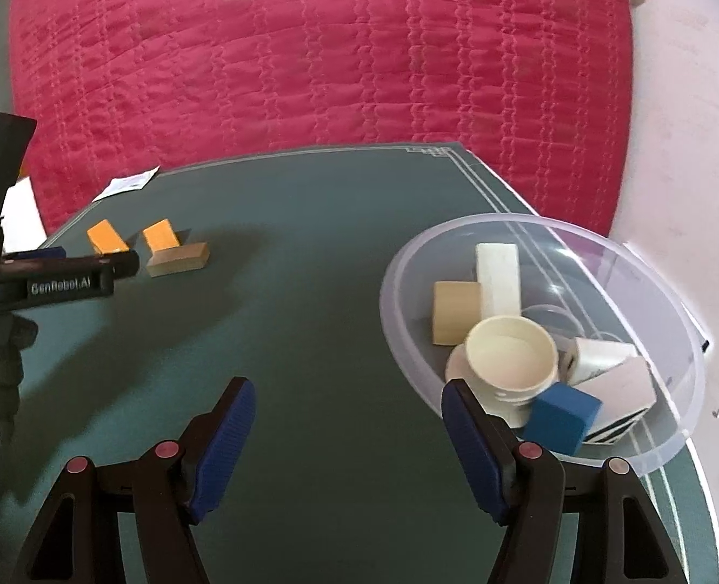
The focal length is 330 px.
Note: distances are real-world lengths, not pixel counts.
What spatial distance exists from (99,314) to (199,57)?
1.924 feet

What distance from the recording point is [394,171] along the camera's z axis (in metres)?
0.464

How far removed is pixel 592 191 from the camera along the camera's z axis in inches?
26.65

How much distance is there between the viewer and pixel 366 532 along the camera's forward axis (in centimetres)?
11.5

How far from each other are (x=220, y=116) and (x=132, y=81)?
0.259 m

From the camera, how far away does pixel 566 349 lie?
183 mm

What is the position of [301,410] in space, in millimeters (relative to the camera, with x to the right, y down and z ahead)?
(-30, 63, 168)

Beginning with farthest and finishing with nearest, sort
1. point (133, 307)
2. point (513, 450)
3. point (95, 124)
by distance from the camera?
point (95, 124), point (133, 307), point (513, 450)

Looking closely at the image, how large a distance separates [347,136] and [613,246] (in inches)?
21.74

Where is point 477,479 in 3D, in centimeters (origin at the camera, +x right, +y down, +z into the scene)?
(3.1, 4.9, 7.4)

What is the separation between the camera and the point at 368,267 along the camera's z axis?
0.888 ft

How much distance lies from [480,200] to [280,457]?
0.348 m

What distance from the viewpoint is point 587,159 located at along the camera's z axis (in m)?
0.631

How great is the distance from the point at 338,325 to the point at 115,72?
0.813 meters

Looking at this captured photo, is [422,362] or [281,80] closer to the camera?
[422,362]

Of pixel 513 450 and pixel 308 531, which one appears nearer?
pixel 513 450

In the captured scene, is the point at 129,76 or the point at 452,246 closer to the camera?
the point at 452,246

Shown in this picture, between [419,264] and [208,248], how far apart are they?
0.708 ft

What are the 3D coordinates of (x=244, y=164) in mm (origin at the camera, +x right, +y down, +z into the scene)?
(-211, -236, 558)

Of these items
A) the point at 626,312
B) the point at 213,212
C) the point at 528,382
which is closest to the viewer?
the point at 528,382

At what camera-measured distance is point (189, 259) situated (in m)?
0.277

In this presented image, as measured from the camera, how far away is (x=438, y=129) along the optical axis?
624 millimetres

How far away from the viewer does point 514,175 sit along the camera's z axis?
0.667m
